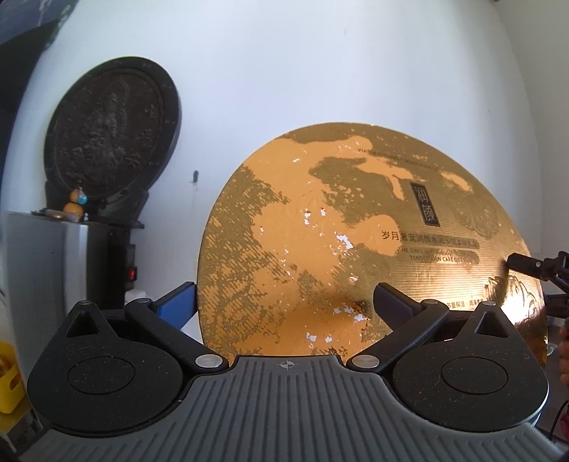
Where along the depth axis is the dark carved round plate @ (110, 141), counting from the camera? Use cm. 46.6 centimetres.
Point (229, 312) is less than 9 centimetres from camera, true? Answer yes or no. No.
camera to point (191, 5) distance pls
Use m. 0.545 metres.
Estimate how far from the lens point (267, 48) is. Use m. 0.588 metres.
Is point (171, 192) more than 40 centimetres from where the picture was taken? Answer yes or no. Yes.
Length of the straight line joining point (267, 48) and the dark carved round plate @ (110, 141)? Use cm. 45.4 centimetres.
